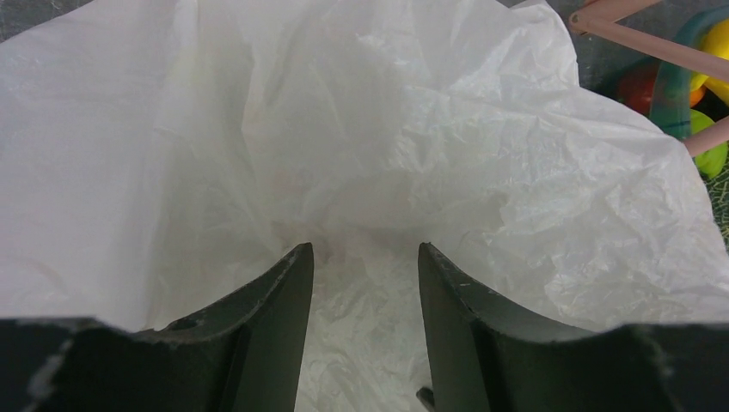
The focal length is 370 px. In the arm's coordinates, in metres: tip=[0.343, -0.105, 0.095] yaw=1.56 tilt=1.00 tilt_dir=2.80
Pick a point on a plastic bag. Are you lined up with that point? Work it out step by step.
Plastic bag: at (229, 130)
Going straight down, the gripper lands at: (335, 248)
Error right in the image ≈ -0.047 m
Error up in the image ≈ 0.056 m
Image right, in the arm's axes = (cos(yaw), sin(yaw)) = (cos(1.56), sin(1.56)) = (0.011, 1.000)
Image up, in the arm's axes = (-sin(yaw), cos(yaw)) = (-1.000, 0.011)
Move = error right * image right + error up * image up = -0.047 * (0.011, 1.000) + 0.056 * (-1.000, 0.011) = (-0.057, -0.046) m
Goal = tip + move = (0.343, -0.105) + (-0.057, -0.046) = (0.286, -0.151) m
Length of the move = sqrt((-0.057)^2 + (-0.046)^2) = 0.073 m
Lined up (within 0.02 m)? 0.073 >= 0.02, so no
